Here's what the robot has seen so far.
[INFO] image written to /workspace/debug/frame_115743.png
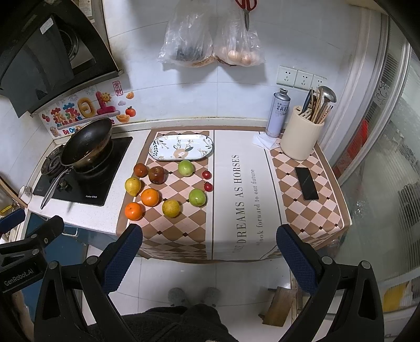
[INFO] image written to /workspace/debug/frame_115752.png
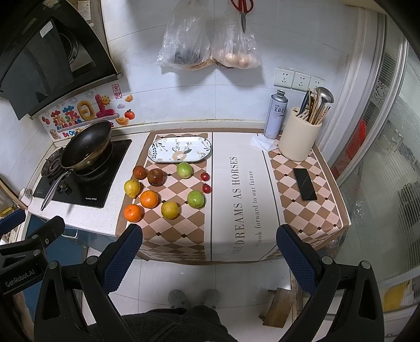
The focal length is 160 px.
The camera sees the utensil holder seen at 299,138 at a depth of 564 mm.
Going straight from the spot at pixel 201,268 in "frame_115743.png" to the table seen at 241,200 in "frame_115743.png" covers 822 mm.
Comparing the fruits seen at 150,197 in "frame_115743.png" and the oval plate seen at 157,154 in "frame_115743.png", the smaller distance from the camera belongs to the fruits.
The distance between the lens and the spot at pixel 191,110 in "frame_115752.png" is 734 mm.
